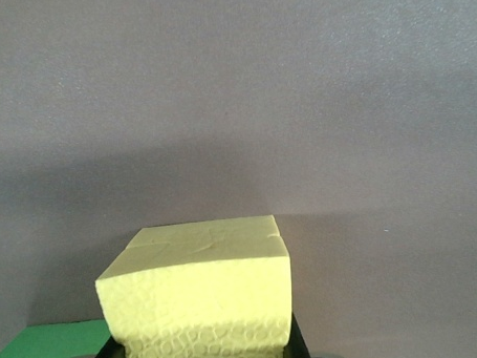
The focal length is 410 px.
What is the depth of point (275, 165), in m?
0.17
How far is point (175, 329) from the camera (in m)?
0.12
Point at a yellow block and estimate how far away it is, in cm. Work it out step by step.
Position in the image: (195, 296)
Edge pixels: (113, 336), (289, 322)
Size in the image = sqrt((289 - 113)**2 + (336 - 322)**2) = 177 px
Actual size ~ 5.7 cm
Depth = focal length * actual size / size in the image = 410 * 5.7 / 177 = 13.2 cm
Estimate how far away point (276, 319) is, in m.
0.12
